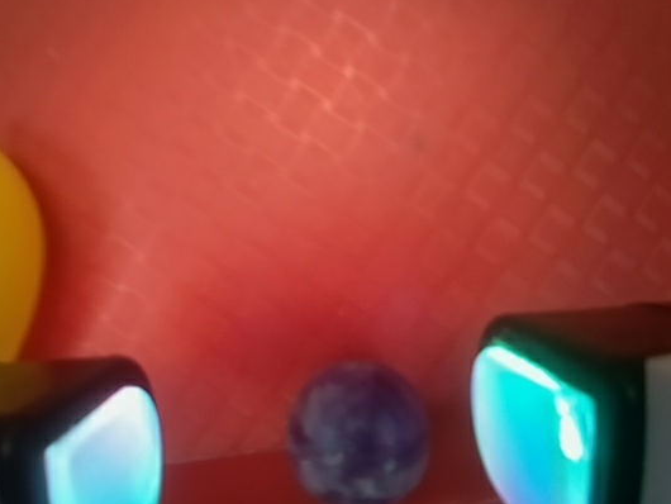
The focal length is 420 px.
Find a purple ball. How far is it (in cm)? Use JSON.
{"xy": [357, 452], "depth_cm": 6.6}
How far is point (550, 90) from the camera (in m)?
0.085
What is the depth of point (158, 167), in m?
0.090
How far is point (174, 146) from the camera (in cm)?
9.0
